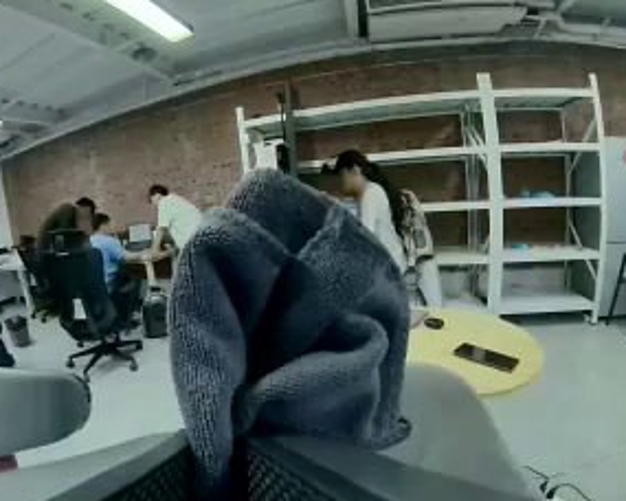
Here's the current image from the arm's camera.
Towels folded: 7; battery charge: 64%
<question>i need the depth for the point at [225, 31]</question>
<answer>Approx. 2.77 m</answer>
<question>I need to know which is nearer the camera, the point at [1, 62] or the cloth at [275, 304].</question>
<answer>The cloth at [275, 304]</answer>
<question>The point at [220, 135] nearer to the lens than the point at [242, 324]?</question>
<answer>No</answer>
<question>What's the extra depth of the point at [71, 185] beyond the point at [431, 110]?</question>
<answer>Approx. 0.84 m</answer>
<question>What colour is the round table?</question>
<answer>The round table is yellow.</answer>
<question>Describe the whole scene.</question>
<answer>A crumpled dark grey-blue cloth fills the middle of the view, just above the dark gripper. Behind it is a room with a brick wall, tall white shelves and a round yellow table with a dark, flat rectangular object on it. A person with a long ponytail stands near the shelves, and a few more people are gathered by a desk on the left.</answer>
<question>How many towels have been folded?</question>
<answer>7 towels have been folded.</answer>
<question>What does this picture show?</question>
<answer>A dark grey-blue cloth is held up close to the camera in a workspace with people, shelves and a round table behind it.</answer>
